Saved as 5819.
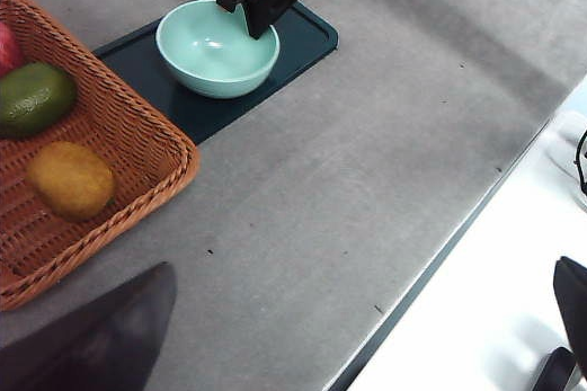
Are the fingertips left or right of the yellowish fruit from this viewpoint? right
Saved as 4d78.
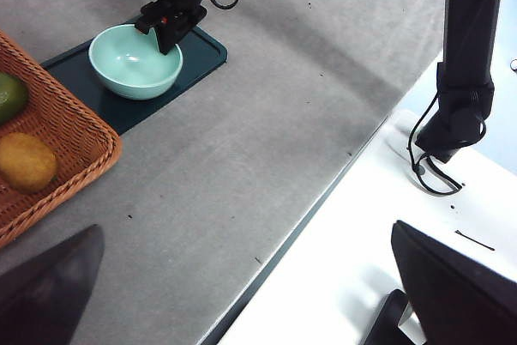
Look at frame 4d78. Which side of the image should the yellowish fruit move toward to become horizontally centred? right
